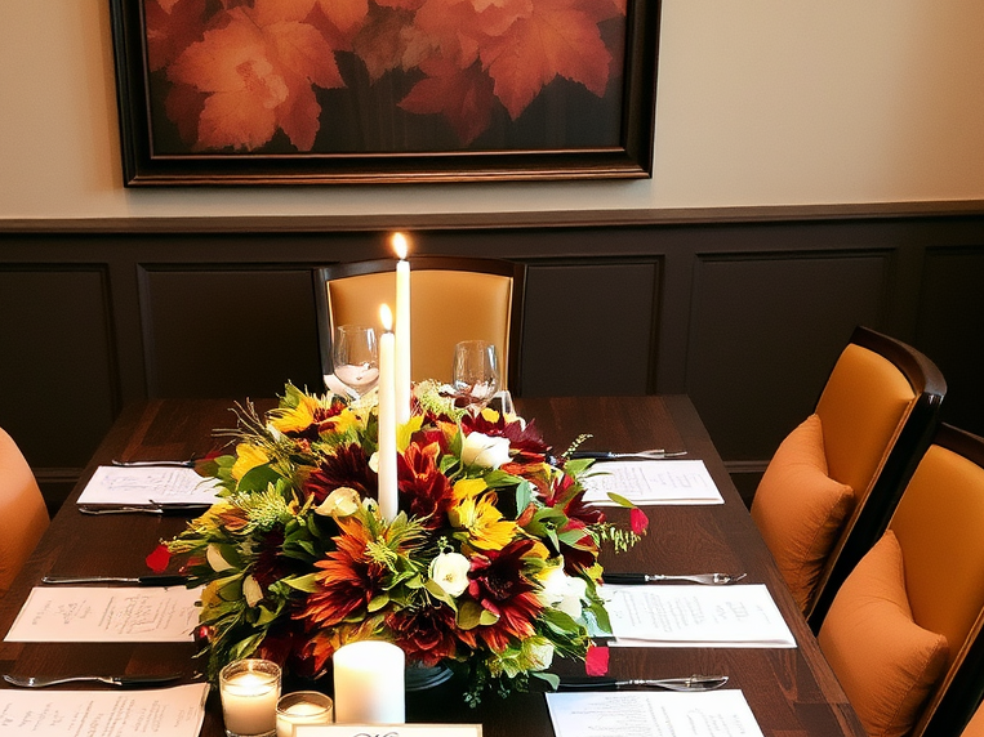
how far the floral centerpiece at pixel column 414, row 567 from the orange chair cushion at pixel column 882, row 648
1: 0.65 metres
2: 0.07 metres
3: 0.31 metres
4: 0.15 metres
-> 1
how long the white pillar candle at pixel column 386, row 418 is?
1: 0.41 metres
2: 0.23 metres
-> 2
Guess how far the white pillar candle at pixel column 386, row 418 is from the lens.
1: 3.94 metres
2: 7.63 metres
3: 2.03 metres
-> 3
distance camera the floral centerpiece at pixel column 414, row 567
1: 3.97 metres
2: 2.07 metres
-> 2
